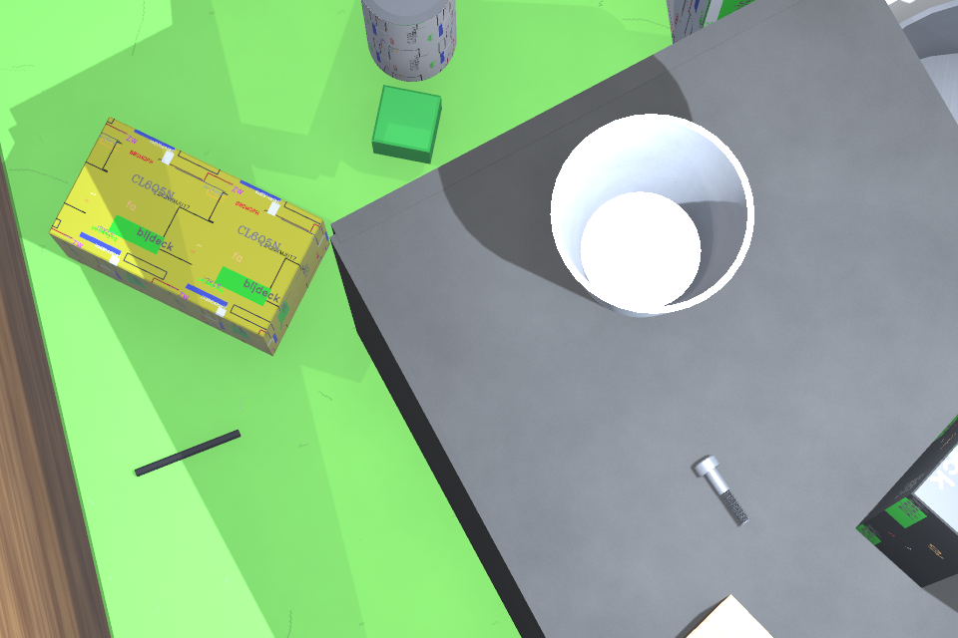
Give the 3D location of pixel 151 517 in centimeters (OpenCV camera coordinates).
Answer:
(-19.0, 11.6, 157.5)

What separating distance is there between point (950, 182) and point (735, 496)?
0.607 feet

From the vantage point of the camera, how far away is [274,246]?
152.4cm

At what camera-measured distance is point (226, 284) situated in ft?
4.99

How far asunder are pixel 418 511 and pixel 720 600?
0.34m

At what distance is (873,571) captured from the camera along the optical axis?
4.188 ft

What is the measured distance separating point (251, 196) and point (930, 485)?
0.54 m

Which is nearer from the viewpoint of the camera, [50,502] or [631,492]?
[631,492]

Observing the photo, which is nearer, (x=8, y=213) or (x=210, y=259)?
(x=210, y=259)

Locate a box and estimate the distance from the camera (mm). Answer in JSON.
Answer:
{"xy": [191, 235], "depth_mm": 1525}

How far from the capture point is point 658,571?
1.28 meters

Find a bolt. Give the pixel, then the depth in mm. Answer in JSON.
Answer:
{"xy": [720, 485], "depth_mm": 1274}

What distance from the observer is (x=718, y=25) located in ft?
4.33

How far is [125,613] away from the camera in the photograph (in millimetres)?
1566

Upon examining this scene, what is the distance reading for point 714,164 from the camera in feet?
4.04

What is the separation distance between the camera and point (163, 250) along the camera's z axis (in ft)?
5.00

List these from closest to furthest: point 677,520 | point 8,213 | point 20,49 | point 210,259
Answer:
point 677,520 → point 210,259 → point 20,49 → point 8,213

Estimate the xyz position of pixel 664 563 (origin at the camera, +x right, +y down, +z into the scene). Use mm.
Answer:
(87, 115, 1277)

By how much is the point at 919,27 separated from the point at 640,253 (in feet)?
0.68
